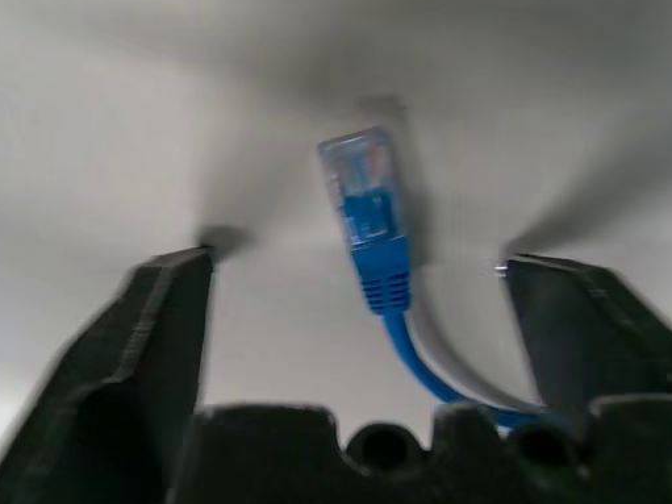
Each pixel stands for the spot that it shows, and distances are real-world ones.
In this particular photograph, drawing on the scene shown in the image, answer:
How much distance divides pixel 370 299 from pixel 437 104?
1.59 inches

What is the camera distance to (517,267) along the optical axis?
102mm

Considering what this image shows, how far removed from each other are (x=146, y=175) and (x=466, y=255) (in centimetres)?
6.5

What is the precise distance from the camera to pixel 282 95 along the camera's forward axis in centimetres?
8.7

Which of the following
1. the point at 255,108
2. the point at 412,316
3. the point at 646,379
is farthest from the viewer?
the point at 412,316

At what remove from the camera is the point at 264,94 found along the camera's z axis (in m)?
0.087

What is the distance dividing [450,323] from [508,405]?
35 mm

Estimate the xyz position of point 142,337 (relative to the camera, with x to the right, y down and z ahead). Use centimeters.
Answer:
(-2.5, 1.1, 6.6)

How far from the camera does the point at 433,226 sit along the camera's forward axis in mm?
104

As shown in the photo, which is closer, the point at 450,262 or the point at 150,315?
the point at 150,315

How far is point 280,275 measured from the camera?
0.363 feet

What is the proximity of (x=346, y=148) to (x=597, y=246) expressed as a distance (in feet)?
0.185

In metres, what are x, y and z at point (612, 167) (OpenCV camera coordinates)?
(0.050, -0.015, 0.095)

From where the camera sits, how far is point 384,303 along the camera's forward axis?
108 millimetres

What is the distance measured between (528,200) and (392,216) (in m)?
0.026

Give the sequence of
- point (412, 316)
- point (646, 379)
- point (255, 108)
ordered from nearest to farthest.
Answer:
point (646, 379)
point (255, 108)
point (412, 316)

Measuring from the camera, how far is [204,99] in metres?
0.087

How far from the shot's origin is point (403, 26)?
80 millimetres

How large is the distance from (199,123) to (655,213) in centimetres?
8.7

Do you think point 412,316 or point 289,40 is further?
point 412,316

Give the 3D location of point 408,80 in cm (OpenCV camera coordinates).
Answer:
(1.2, -2.8, 8.6)

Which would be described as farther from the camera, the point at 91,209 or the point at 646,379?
the point at 91,209

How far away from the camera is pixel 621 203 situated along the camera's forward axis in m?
0.100
